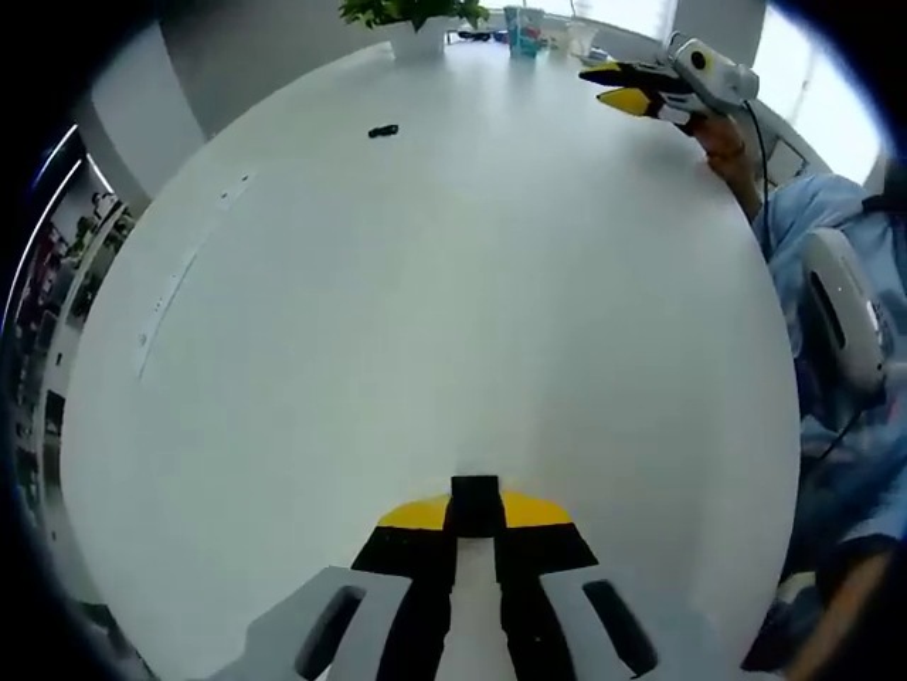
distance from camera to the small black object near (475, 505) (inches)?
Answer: 4.3 inches.
